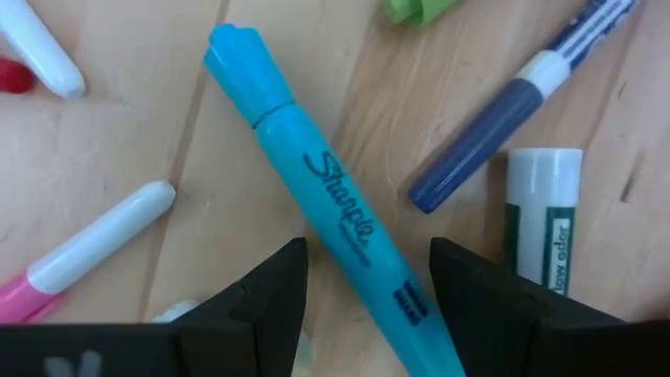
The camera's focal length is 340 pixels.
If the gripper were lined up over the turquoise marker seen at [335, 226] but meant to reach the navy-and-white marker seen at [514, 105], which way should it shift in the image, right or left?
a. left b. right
b
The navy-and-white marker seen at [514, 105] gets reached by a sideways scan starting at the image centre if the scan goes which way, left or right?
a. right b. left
a
